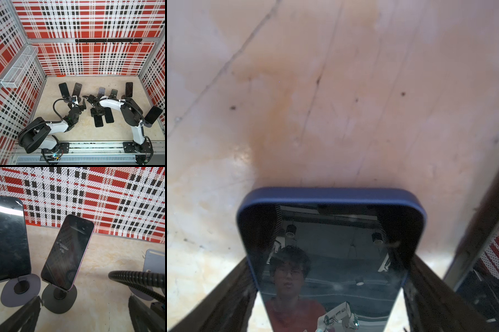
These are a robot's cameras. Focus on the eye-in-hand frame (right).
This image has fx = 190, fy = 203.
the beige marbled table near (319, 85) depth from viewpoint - 0.06 m.
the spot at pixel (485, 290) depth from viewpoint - 0.10 m.
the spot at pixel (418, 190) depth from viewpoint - 0.08 m.
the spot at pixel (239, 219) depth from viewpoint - 0.07 m.
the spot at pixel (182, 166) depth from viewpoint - 0.07 m.
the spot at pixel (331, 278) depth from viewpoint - 0.09 m.
